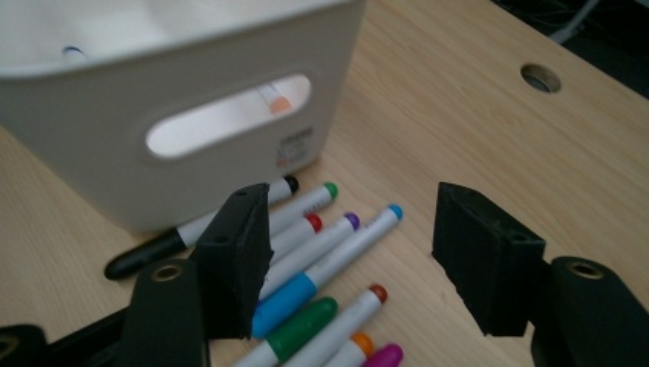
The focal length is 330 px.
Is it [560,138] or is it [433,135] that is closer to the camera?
[433,135]

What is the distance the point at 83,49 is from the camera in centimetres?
28.9

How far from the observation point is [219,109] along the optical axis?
28.2 cm

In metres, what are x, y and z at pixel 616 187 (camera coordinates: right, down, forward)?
(0.277, 0.003, 0.311)

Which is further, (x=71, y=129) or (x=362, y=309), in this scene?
(x=362, y=309)

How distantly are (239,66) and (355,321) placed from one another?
6.28 inches

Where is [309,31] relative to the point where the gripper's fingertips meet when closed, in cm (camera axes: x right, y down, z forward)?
(-1.5, -7.4, 3.0)

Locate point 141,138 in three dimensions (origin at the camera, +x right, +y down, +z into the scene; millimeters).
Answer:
(-75, -19, 137)

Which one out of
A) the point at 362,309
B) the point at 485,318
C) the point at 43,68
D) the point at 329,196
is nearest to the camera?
the point at 485,318

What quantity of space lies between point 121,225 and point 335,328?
0.141 meters

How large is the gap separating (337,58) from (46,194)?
0.218 meters

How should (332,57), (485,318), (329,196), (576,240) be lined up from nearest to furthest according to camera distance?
(485,318) → (332,57) → (329,196) → (576,240)

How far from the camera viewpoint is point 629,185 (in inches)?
12.40

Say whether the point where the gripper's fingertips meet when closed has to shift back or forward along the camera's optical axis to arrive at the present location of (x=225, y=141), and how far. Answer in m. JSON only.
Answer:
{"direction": "forward", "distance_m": 0.059}

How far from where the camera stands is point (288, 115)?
7.23 inches

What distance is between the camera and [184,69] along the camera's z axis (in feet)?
0.399

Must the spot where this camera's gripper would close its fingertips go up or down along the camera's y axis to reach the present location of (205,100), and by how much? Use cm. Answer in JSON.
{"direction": "up", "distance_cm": 4.4}

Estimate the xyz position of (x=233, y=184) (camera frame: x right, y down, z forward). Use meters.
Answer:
(-0.057, 0.000, 0.211)

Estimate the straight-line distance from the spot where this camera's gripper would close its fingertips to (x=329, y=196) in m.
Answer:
0.135

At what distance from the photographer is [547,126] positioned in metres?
0.341

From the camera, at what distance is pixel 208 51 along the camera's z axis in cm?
12.1

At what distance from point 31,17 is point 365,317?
34.7 cm

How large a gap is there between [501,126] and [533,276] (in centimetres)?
30.4

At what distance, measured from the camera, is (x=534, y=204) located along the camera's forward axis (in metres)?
0.287

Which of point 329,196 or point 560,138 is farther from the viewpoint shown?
point 560,138

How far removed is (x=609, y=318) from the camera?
0.053m

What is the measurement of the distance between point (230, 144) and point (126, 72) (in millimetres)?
69
